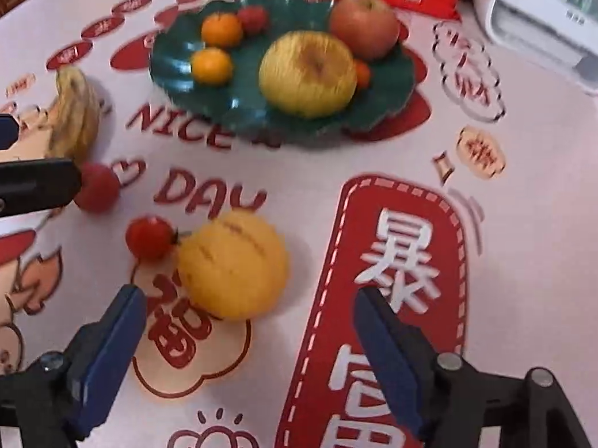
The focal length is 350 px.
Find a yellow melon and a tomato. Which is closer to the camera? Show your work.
Yellow melon: pixel (232, 265), depth ≈ 14.8 cm
Tomato: pixel (149, 238), depth ≈ 18.8 cm
Depths: 14.8 < 18.8
Answer: yellow melon
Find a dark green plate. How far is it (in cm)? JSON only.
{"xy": [191, 88], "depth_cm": 27.9}
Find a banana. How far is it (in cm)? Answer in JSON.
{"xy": [74, 114], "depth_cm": 23.6}
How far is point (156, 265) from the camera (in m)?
0.201
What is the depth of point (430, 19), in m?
0.403
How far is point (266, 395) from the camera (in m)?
0.158
